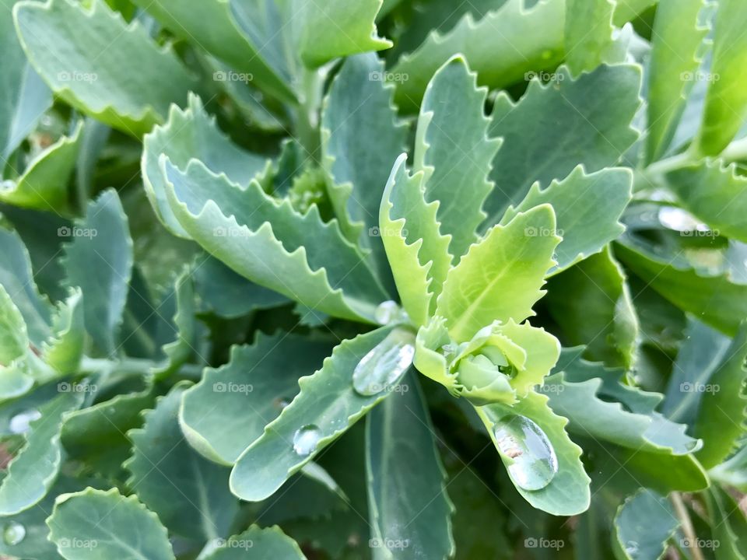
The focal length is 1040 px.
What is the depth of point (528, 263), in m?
0.13
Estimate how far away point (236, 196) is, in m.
0.14
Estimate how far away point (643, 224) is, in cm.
17.8
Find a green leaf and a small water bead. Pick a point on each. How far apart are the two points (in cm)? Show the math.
Green leaf: at (360, 152), depth ≈ 15.6 cm
Small water bead: at (526, 452), depth ≈ 12.8 cm
Difference in the image plane ≈ 4.5 cm
Depth difference = 15.6 - 12.8 = 2.8 cm
Straight-line distance = sqrt(difference in the image plane^2 + depth difference^2) = sqrt(4.5^2 + 2.8^2) = 5.3 cm
